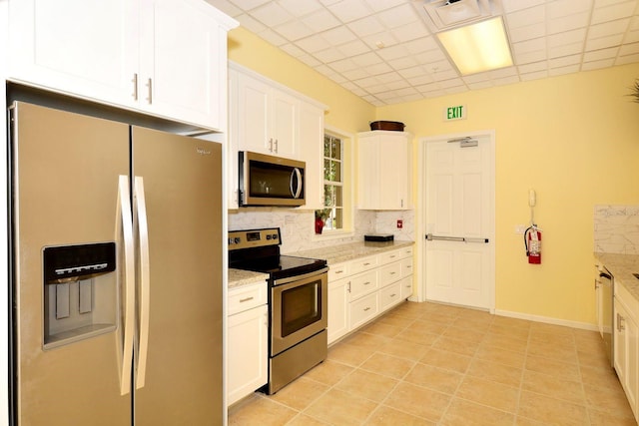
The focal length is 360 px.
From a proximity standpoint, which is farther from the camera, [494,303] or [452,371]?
[494,303]

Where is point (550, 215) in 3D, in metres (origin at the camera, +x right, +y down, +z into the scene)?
(2.62, 0.03, 4.09)

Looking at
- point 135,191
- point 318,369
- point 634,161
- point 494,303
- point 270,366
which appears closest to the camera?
point 135,191

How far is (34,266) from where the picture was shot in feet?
4.17

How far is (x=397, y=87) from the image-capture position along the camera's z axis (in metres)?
4.42

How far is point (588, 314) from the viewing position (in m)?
3.91

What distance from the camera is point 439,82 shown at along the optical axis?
13.9 ft

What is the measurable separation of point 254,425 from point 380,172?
3.30 meters

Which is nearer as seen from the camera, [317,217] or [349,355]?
[349,355]

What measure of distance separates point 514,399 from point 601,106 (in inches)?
126

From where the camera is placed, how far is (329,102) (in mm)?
4215

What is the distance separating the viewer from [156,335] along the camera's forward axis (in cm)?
167

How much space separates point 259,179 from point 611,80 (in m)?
3.82

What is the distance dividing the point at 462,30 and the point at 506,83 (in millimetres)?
1608

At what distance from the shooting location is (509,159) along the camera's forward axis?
4.32 meters

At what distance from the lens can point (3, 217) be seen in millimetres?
1229

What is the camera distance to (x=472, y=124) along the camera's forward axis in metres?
4.55

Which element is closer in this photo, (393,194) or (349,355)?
(349,355)

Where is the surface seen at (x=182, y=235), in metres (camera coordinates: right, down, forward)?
(-0.68, 0.11, 1.77)

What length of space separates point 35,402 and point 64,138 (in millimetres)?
961

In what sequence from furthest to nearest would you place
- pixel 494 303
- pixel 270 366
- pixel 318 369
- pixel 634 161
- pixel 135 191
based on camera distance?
1. pixel 494 303
2. pixel 634 161
3. pixel 318 369
4. pixel 270 366
5. pixel 135 191

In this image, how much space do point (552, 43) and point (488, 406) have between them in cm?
309

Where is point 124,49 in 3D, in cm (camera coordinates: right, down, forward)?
(-85, -71, 157)
